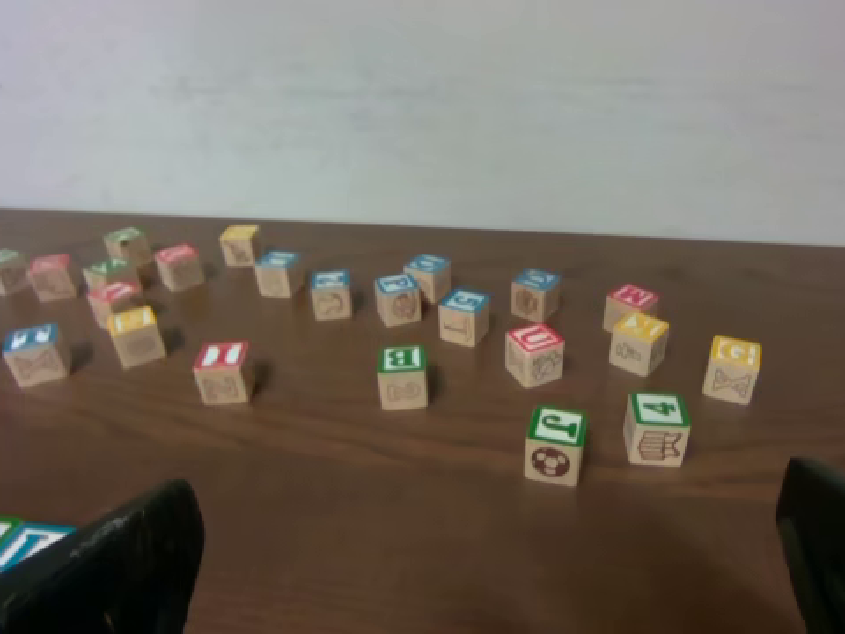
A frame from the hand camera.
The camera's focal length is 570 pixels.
| distance, fingertips to the yellow-topped cube at pixel [736, 354] | 32.3cm |
